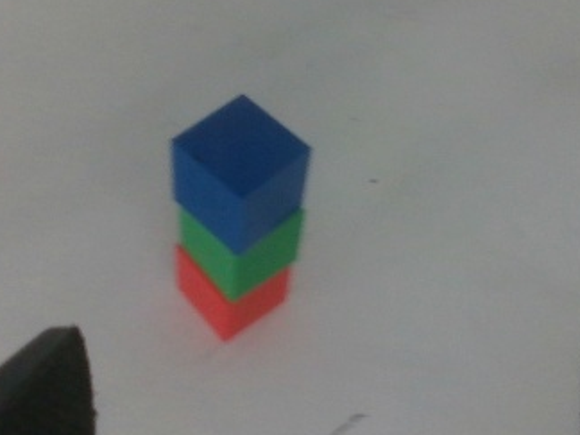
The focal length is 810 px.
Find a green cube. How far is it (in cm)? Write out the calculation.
Position in the image: (237, 271)
Opposite edges: (190, 255), (296, 255)
Apparent size = 296 - 190 = 106 px
Actual size ≈ 6.1 cm
Depth = focal length * actual size / apparent size = 810 * 6.1 / 106 = 46.6 cm
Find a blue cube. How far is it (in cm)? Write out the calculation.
Position in the image: (240, 160)
Opposite edges: (190, 128), (288, 214)
Apparent size = sqrt((288 - 190)^2 + (214 - 128)^2) = 130 px
Actual size ≈ 6.9 cm
Depth = focal length * actual size / apparent size = 810 * 6.9 / 130 = 43.0 cm
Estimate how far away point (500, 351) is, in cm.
51.3
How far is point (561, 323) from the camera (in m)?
0.53
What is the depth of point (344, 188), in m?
0.58
